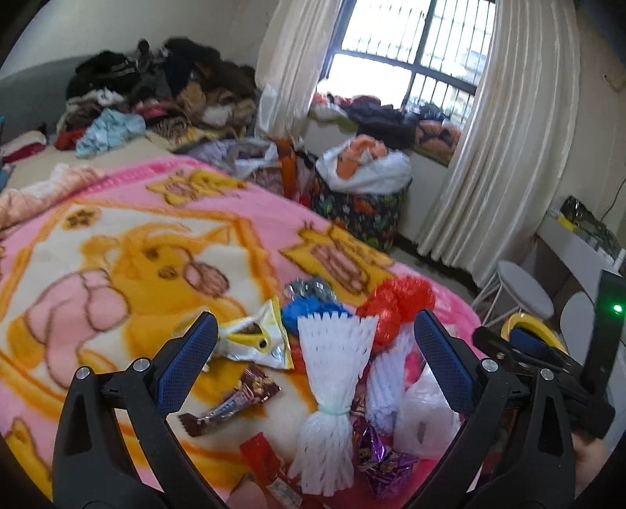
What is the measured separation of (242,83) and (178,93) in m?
0.513

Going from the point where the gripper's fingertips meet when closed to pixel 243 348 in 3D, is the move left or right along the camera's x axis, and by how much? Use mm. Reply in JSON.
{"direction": "left", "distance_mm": 57}

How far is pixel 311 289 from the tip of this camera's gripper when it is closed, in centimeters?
15.5

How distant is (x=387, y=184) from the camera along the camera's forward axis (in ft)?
3.527

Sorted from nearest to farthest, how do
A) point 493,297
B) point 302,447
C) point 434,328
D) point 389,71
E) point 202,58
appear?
point 434,328 < point 302,447 < point 493,297 < point 202,58 < point 389,71

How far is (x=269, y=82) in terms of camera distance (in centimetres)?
148.1

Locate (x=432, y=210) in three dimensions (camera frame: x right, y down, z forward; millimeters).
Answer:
(697, -222, 1267)

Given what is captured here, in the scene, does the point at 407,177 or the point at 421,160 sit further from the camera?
the point at 421,160

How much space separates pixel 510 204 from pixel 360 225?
0.913 m

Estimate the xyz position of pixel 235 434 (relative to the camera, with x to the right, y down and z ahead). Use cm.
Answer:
(-5.8, 13.9, 13.5)

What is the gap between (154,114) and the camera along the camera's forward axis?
1038 millimetres

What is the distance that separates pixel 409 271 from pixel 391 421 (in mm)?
312

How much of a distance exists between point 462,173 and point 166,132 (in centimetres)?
169.1

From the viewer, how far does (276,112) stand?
1492 mm

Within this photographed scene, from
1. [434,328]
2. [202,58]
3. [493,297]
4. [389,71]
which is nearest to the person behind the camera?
[434,328]

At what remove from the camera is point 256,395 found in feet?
0.517

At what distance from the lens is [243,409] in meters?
0.148

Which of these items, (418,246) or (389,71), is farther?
(389,71)

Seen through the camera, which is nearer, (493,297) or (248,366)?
(248,366)

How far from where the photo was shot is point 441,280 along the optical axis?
1398mm

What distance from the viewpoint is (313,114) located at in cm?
154.9

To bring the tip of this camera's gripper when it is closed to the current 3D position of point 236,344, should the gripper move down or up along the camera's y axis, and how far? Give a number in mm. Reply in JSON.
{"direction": "down", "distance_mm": 43}

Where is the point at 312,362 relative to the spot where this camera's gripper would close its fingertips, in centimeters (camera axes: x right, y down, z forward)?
(0.0, 4.5, 2.6)

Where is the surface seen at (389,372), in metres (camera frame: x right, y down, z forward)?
(0.061, 0.099, 0.167)

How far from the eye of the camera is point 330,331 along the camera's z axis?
0.159 m

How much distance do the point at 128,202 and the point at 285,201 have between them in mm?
340

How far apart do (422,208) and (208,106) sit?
1.510 metres
